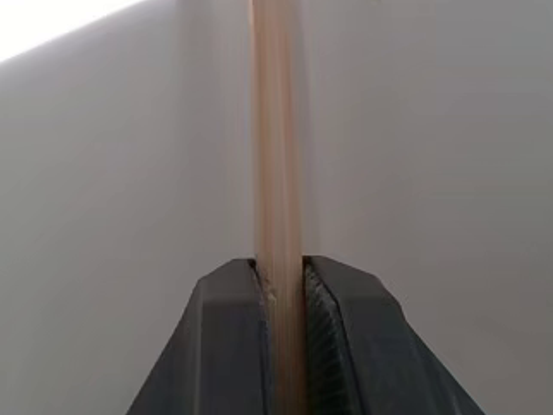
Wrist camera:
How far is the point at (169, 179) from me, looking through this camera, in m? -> approx. 0.13 meters
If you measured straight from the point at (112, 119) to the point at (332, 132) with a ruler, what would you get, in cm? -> approx. 4 centimeters
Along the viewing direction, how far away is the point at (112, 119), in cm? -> approx. 13 centimeters
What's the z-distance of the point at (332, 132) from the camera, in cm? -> approx. 13 centimeters
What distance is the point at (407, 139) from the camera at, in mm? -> approx. 130 millimeters
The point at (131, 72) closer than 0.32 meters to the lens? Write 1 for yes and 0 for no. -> 1
